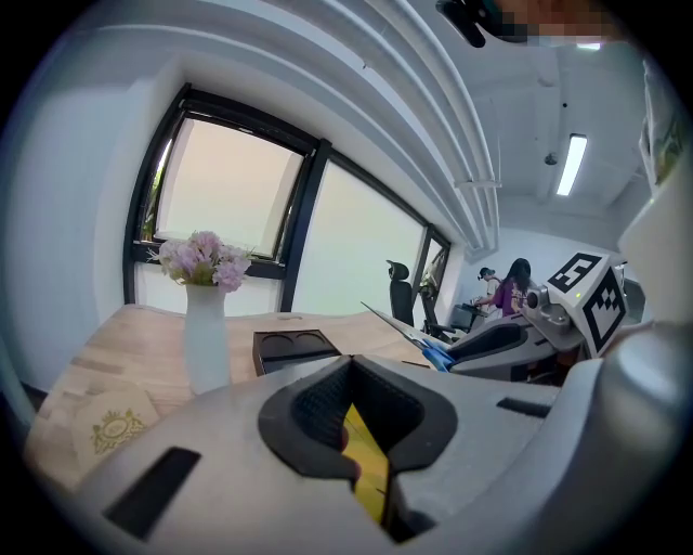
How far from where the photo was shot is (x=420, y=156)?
1.097m

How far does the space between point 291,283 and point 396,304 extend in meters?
0.764

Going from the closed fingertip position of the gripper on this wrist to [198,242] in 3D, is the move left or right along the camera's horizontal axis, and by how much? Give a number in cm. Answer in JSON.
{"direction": "left", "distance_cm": 23.2}

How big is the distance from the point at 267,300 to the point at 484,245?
3.687 m

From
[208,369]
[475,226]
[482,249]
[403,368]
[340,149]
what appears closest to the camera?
[403,368]

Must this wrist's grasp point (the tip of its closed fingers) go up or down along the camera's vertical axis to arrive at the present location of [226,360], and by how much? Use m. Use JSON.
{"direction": "down", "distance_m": 0.112}

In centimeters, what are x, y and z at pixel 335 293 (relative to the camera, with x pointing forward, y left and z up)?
(132.0, 10.9, -13.3)

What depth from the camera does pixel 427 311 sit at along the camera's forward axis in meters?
1.481

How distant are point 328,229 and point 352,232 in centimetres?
22.5

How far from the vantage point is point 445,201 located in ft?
5.215

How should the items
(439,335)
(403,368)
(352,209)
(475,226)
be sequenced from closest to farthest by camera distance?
(403,368), (352,209), (439,335), (475,226)

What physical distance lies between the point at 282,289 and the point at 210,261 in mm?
822

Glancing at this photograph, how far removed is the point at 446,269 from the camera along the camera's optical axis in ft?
8.510

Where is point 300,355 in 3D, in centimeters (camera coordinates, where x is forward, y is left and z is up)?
(36.9, 11.7, -19.1)

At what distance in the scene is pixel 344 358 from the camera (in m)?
0.100

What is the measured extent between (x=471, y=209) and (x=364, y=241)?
1.474 metres

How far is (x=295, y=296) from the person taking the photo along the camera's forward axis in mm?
1105

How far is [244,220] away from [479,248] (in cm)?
391.7

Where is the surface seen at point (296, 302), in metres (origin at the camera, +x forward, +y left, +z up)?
(1.122, 0.371, -0.185)

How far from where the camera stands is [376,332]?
0.788 metres

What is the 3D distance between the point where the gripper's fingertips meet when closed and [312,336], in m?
0.394

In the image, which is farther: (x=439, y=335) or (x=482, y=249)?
(x=482, y=249)

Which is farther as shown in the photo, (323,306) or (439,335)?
(439,335)

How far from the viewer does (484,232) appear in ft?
6.953

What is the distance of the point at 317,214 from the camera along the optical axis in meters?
1.079

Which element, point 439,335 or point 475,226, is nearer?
point 439,335

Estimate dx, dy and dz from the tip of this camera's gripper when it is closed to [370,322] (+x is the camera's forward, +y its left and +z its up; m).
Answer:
(0.793, -0.119, -0.205)
